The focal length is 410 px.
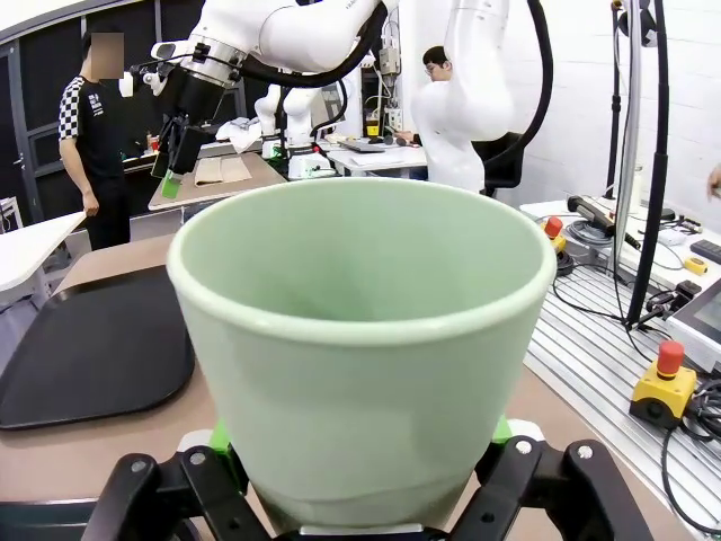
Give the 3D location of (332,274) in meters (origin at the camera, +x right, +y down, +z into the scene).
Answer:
(-0.009, -0.001, 0.133)

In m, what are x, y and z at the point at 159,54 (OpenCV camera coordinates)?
(-0.272, -0.304, 0.450)

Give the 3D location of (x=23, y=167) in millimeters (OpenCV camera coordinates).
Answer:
(-3761, -1239, 3326)

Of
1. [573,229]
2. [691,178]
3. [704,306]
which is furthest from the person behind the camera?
[691,178]

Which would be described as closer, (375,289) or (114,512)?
(114,512)

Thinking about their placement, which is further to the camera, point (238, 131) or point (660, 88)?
point (238, 131)

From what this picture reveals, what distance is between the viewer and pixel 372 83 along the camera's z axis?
402.4 centimetres

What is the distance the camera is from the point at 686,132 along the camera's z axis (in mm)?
1554

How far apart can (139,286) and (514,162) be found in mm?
2570

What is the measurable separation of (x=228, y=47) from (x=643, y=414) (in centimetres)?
73.0

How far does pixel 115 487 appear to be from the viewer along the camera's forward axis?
0.078 metres

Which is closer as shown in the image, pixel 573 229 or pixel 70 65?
pixel 573 229

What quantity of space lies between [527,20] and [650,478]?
3194mm

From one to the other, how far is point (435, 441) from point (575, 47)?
9.640ft

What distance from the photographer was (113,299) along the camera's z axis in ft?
1.763

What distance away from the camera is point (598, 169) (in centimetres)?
226.6

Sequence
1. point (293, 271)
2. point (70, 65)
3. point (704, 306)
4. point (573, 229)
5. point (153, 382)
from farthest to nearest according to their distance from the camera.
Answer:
point (70, 65) > point (573, 229) > point (704, 306) > point (153, 382) > point (293, 271)

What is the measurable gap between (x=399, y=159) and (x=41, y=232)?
1576mm

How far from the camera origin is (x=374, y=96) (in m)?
4.070

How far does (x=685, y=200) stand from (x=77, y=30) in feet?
18.214

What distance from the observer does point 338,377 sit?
0.061 m

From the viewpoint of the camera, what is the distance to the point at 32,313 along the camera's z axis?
2288mm

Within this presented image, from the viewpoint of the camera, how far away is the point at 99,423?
313mm
